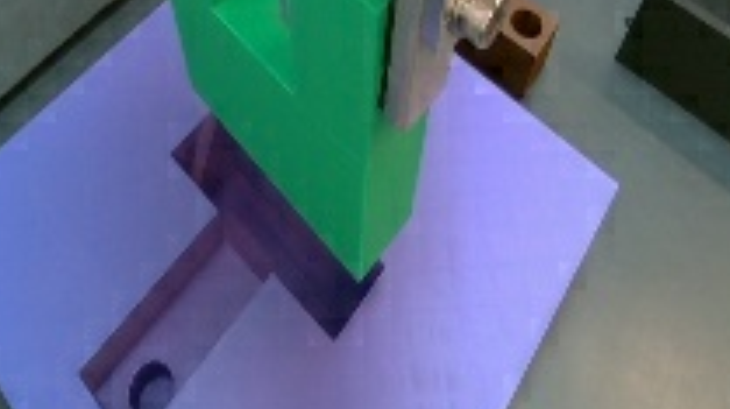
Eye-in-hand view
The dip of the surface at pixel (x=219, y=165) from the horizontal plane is 13 degrees.
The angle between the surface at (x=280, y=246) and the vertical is 68 degrees.
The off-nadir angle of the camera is 30 degrees.
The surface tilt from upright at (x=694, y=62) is 1 degree.
